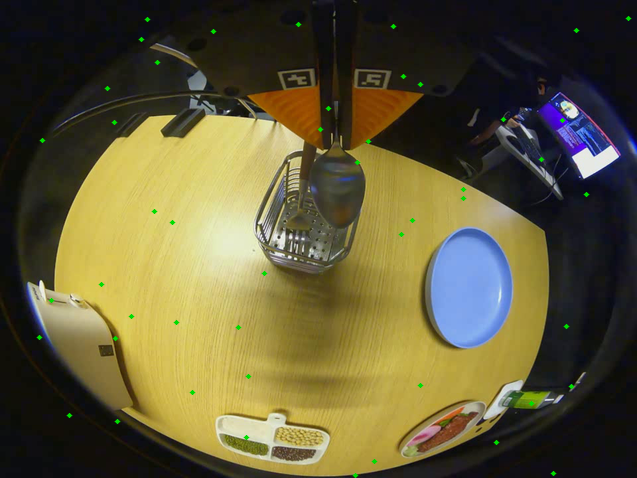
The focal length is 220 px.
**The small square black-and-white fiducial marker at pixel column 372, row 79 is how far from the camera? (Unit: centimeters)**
5.5 cm

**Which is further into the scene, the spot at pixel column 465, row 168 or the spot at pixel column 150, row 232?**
The spot at pixel column 465, row 168

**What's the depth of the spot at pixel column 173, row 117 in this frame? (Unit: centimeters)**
26.7 cm

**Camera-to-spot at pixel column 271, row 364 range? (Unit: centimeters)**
20.6 cm

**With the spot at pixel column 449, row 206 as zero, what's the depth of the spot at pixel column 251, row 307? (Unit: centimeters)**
-10.2 cm

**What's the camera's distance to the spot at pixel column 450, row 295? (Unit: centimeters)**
26.5 cm

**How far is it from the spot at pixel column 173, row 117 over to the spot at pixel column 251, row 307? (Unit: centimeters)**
38.9 cm

